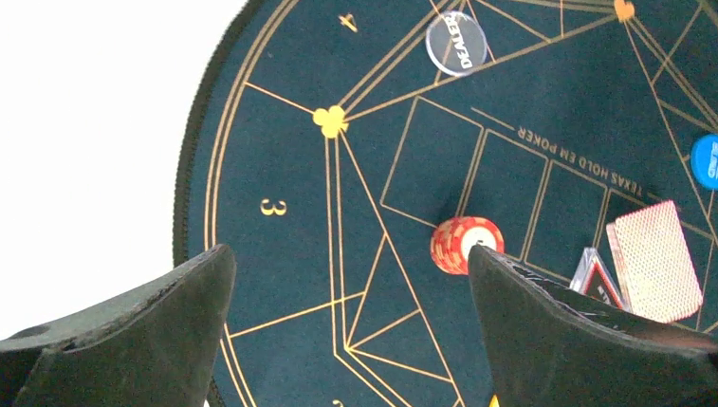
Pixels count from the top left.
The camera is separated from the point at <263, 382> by 0.262 metres.
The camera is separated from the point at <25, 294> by 0.234 metres.
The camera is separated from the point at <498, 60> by 0.332 metres.
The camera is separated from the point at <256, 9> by 0.284 metres.
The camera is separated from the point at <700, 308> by 0.362 metres.
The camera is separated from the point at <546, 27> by 0.348 metres.
